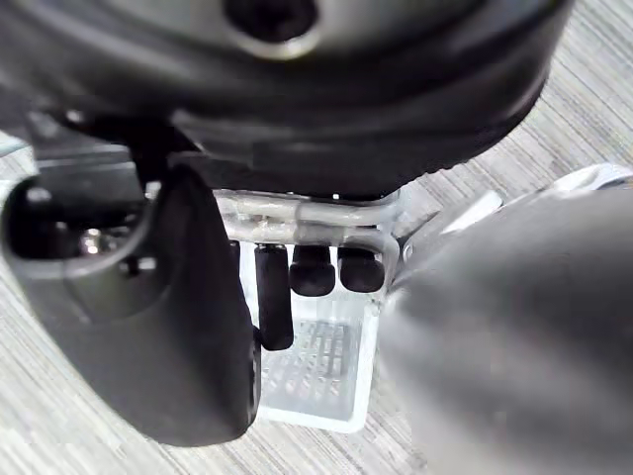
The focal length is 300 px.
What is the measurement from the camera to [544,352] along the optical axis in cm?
11.4

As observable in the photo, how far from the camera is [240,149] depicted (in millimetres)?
53

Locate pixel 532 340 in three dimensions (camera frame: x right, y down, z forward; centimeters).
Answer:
(8.5, 4.0, 12.0)

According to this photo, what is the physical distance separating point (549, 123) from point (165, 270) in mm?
728

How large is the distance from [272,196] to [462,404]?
12.9 cm

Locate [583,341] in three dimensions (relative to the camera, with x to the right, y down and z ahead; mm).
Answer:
(93, 36, 106)

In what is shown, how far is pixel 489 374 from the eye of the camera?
12.9cm

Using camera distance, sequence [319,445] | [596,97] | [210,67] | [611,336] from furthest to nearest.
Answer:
[319,445] > [596,97] > [611,336] > [210,67]

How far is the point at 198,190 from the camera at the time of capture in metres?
0.053

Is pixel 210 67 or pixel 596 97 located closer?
pixel 210 67

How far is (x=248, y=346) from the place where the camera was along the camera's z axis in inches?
2.74

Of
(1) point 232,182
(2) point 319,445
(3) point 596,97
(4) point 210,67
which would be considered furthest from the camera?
(2) point 319,445

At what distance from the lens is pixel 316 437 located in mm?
733

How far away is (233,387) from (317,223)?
0.049m

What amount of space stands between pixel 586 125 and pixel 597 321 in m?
0.644

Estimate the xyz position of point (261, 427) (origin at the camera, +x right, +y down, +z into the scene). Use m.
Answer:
(-0.151, 0.465, 0.752)

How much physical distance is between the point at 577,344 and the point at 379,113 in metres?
0.117

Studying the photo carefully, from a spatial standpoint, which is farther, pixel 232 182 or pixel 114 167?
pixel 232 182

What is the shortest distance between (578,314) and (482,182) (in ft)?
1.828

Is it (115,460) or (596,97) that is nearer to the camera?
(596,97)

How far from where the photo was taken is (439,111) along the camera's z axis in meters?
0.050

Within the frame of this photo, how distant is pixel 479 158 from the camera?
23.54 inches

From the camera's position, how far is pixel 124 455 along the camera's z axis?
741 millimetres
